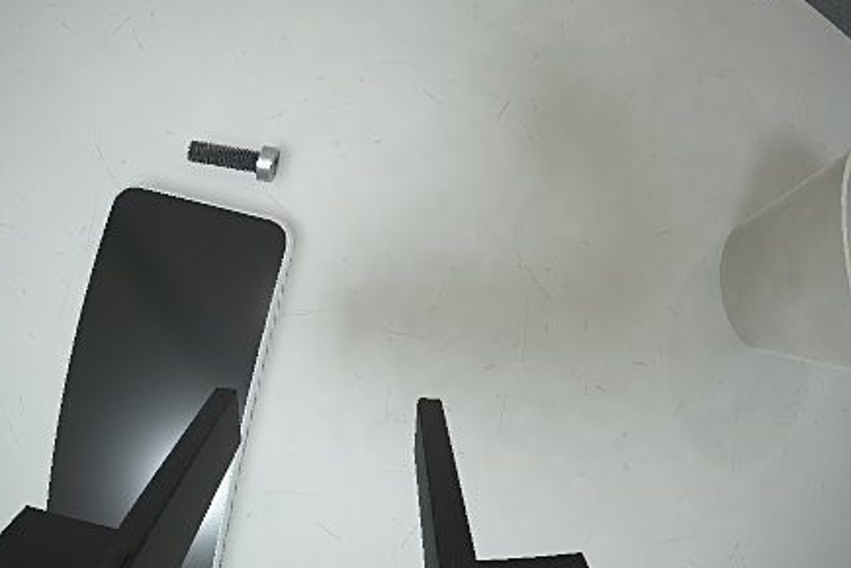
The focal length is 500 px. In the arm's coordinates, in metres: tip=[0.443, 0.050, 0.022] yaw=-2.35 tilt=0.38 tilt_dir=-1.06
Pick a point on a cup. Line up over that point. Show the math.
Cup: pixel (810, 277)
Spot straight below the gripper: (325, 390)
Offset right in the image: about 0.160 m
Offset up in the image: about 0.039 m
Image right, in the arm's axes = (cos(yaw), sin(yaw)) = (cos(-2.35), sin(-2.35)) = (-0.703, -0.711)
Image up, in the arm's axes = (-sin(yaw), cos(yaw)) = (0.711, -0.703)
Move = offset right * image right + offset up * image up = 0.160 * (-0.703, -0.711) + 0.039 * (0.711, -0.703) = (-0.085, -0.141) m
New position = tip + move = (0.443, 0.050) + (-0.085, -0.141) = (0.358, -0.091) m
Distance to move = sqrt((-0.085)^2 + (-0.141)^2) = 0.165 m
Lined up already (within 0.02 m)? 0.165 >= 0.02, so no
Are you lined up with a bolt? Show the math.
Bolt: pixel (237, 159)
Spot straight below the gripper: (325, 390)
Offset right in the image: about -0.033 m
Offset up in the image: about 0.075 m
Image right, in the arm's axes = (cos(yaw), sin(yaw)) = (cos(-2.35), sin(-2.35)) = (-0.703, -0.711)
Image up, in the arm's axes = (-sin(yaw), cos(yaw)) = (0.711, -0.703)
Move = offset right * image right + offset up * image up = -0.033 * (-0.703, -0.711) + 0.075 * (0.711, -0.703) = (0.077, -0.029) m
New position = tip + move = (0.443, 0.050) + (0.077, -0.029) = (0.520, 0.021) m
Distance to move = sqrt(0.077^2 + (-0.029)^2) = 0.082 m
Lined up (within 0.02 m)? 0.082 >= 0.02, so no
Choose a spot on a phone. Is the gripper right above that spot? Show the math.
Phone: pixel (163, 355)
Spot straight below the gripper: (325, 390)
Offset right in the image: about -0.054 m
Offset up in the image: about 0.009 m
Image right, in the arm's axes = (cos(yaw), sin(yaw)) = (cos(-2.35), sin(-2.35)) = (-0.703, -0.711)
Image up, in the arm's axes = (-sin(yaw), cos(yaw)) = (0.711, -0.703)
Move = offset right * image right + offset up * image up = -0.054 * (-0.703, -0.711) + 0.009 * (0.711, -0.703) = (0.044, 0.032) m
New position = tip + move = (0.443, 0.050) + (0.044, 0.032) = (0.487, 0.082) m
Distance to move = sqrt(0.044^2 + 0.032^2) = 0.054 m
Lined up (within 0.02 m)? 0.054 >= 0.02, so no
